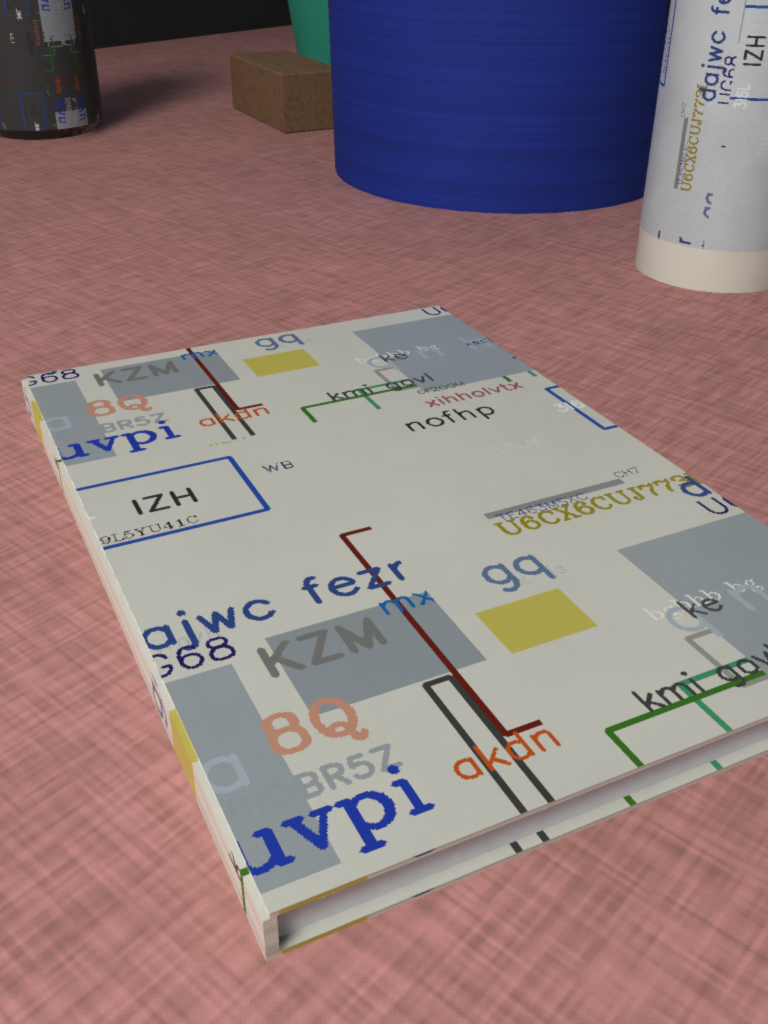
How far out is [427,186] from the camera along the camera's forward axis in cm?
45.2

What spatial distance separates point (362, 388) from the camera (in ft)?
0.895

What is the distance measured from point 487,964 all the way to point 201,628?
7.7 centimetres

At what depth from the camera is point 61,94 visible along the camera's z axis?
1.821ft

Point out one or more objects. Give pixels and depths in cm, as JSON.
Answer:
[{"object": "box", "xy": [283, 90], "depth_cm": 57.2}]

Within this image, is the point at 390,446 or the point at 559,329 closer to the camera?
the point at 390,446

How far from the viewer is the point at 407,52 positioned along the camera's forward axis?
428mm

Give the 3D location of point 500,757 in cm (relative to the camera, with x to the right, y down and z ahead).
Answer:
(1.8, 3.8, 15.9)

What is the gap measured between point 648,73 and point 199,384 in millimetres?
275

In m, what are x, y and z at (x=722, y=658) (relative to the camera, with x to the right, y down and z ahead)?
(0.059, 0.026, 0.179)

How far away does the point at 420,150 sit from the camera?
0.446 m

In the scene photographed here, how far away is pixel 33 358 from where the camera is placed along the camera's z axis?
0.312 m

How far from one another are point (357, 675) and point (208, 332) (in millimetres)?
185

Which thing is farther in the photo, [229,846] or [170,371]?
[170,371]

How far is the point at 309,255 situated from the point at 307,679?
259mm

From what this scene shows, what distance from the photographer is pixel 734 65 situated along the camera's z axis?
0.328 metres

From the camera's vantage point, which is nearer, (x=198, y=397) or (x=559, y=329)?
(x=198, y=397)

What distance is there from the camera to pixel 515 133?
1.413 ft
